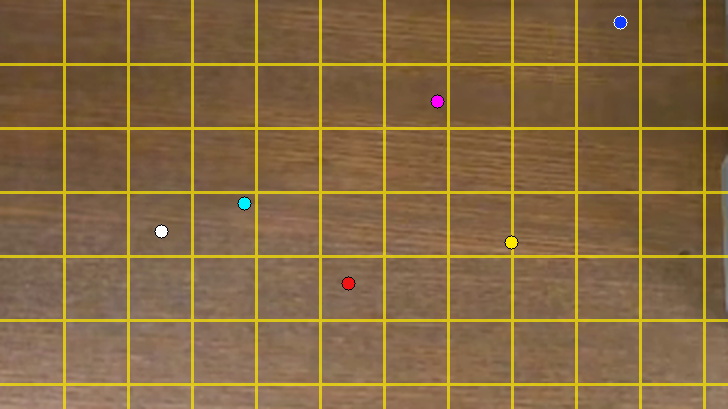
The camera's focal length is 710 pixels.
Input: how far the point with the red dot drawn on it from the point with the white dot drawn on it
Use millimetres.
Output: ~76 millimeters
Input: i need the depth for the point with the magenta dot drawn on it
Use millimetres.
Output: Its depth is about 284 millimeters.
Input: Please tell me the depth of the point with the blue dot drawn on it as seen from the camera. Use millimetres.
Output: That's 282 millimeters.
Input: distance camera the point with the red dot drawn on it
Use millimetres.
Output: Roughly 270 millimeters from the viewpoint.
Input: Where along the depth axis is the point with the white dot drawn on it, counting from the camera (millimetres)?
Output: Approximately 287 millimeters.
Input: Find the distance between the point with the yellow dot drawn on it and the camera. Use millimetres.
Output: 264 millimeters from the camera.
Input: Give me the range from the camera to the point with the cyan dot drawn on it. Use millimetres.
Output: That's 285 millimeters.
